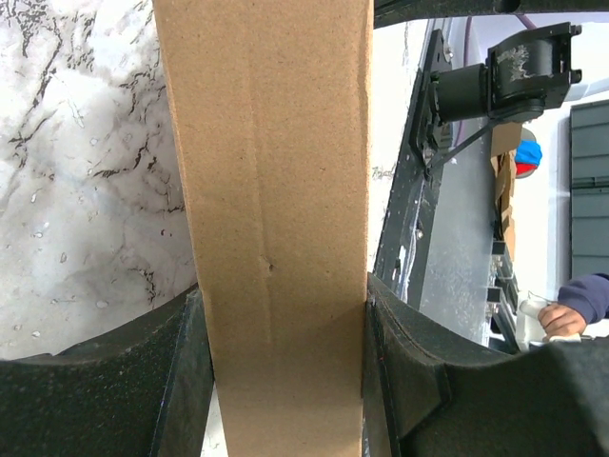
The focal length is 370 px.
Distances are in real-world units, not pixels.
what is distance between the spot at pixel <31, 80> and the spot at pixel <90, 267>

In the real scene, the spot at pixel <31, 80> and the spot at pixel <90, 267> are separated by 70mm, point to point.

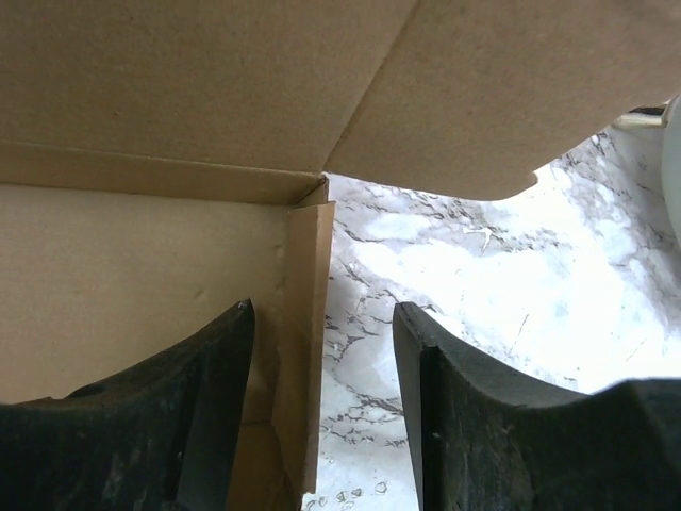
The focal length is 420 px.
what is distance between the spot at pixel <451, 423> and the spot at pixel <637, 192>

In the real scene, the spot at pixel <451, 423> and the spot at pixel <637, 192> are separated by 214mm, point to point.

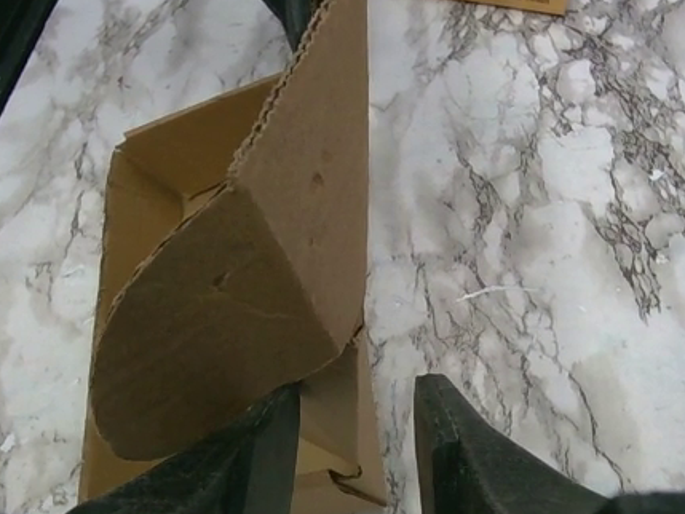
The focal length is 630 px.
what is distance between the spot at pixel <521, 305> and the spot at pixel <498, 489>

In the real scene, the spot at pixel <521, 305> and the spot at pixel <498, 489> are separated by 227mm, point to point.

